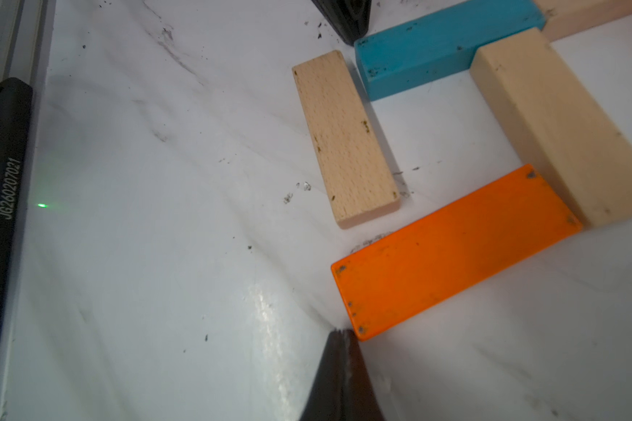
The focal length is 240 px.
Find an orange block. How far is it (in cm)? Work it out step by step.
Position in the image: (513, 218)
Edge pixels: (345, 304), (557, 196)
Apparent size = √((557 - 345)² + (304 - 196)²) = 238 px
Real size ≈ 8.8 cm
Depth = focal length · real size / apparent size = 240 · 8.8 / 238 = 8.9 cm
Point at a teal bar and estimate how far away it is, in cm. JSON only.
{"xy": [426, 49], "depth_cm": 12.2}
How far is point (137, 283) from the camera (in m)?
0.123
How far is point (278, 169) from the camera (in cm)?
13.1
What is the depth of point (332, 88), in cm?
12.4
